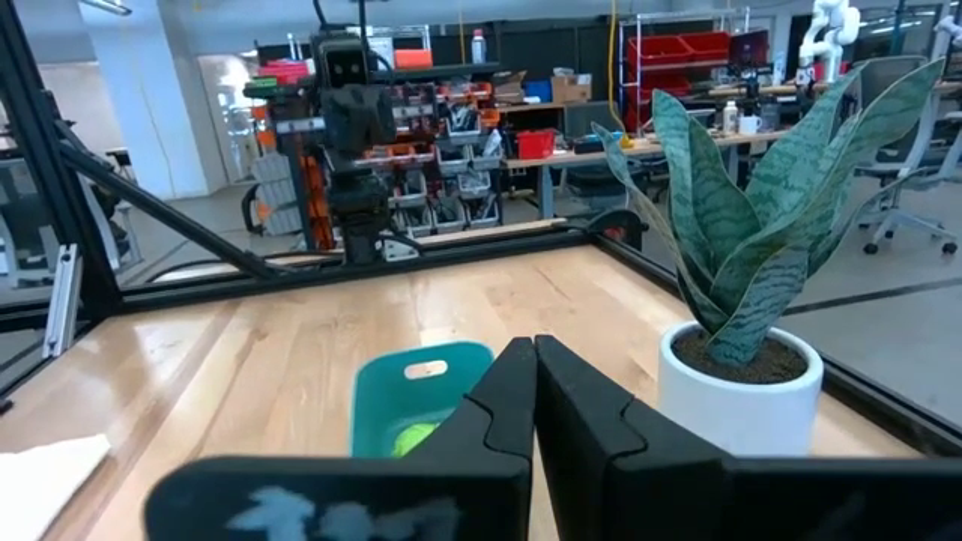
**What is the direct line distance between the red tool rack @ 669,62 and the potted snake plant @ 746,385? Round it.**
393cm

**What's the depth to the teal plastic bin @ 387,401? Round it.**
38cm

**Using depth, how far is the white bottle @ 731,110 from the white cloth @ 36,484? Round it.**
307cm

